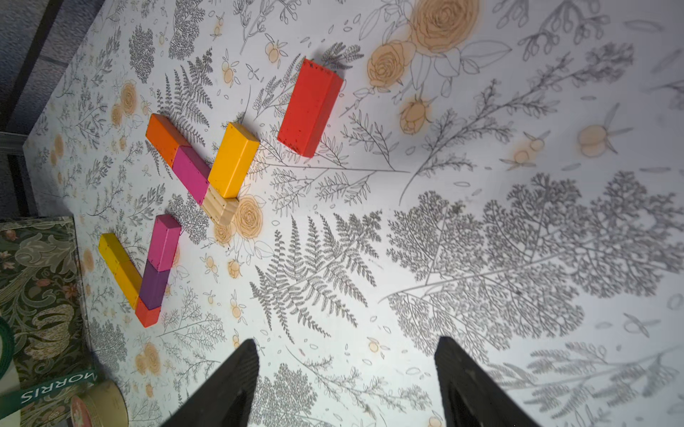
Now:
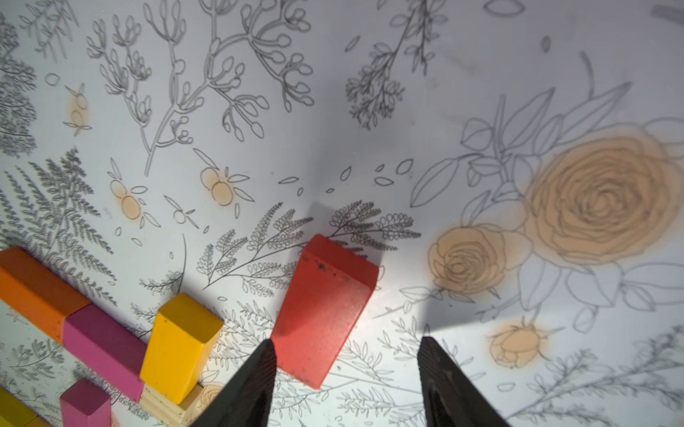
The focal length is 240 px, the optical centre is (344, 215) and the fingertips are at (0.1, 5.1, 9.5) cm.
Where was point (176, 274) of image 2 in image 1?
[241, 114]
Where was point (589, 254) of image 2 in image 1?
[442, 45]
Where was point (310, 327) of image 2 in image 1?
[302, 108]
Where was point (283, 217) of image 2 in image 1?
[300, 62]
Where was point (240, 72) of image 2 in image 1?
out of view
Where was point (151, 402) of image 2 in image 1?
[208, 201]
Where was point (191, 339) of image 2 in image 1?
[241, 136]
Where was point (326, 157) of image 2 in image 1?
[323, 23]
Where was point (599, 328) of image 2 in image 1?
[454, 91]
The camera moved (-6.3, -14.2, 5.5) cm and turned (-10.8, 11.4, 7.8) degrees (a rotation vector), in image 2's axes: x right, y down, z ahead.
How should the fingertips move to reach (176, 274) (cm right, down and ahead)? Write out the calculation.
In image 1: (241, 114)
Lens distortion: small
Corrected for the turn = (241, 114) rotated by (10.8, -11.4, -7.8) degrees = (142, 60)
Disparity in y = 60 − 274 = -214 px
Pixels from centre = 60 − 215 = -155 px
Depth = (focal length × move down − pixels from centre × move ahead) ÷ disparity = (240 × (-14.2) − (-155) × 5.5) ÷ (-214) = (-3408 − (-852.5)) ÷ (-214) = -2555.5 ÷ (-214) = 11.9 cm
Right of the camera = (x − centre x) × depth ÷ focal length = (176 − 344) × 11.9 ÷ 240 = -8.3 cm
Down from the camera = (y − centre y) × depth ÷ focal length = (274 − 215) × 11.9 ÷ 240 = 2.9 cm
Offset = (right, down, depth) − fingertips = (-8.3, 2.9, 11.9) − (0.1, 5.1, 9.5) = (-8.4, -2.2, 2.4) cm
Between the fingers? no
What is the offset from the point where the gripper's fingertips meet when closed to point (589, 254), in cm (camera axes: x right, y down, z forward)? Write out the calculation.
In image 1: (442, 45)
Lens distortion: small, but non-square pixels can throw off triangulation
Depth ≈ 7.8 cm
Right of the camera = (x − centre x) × depth ÷ focal length = (589 − 344) × 7.8 ÷ 240 = 8.0 cm
Down from the camera = (y − centre y) × depth ÷ focal length = (254 − 215) × 7.8 ÷ 240 = 1.3 cm
Offset = (right, down, depth) − fingertips = (8.0, 1.3, 7.8) − (0.1, 5.1, 9.5) = (7.9, -3.8, -1.7) cm
Between the fingers? no
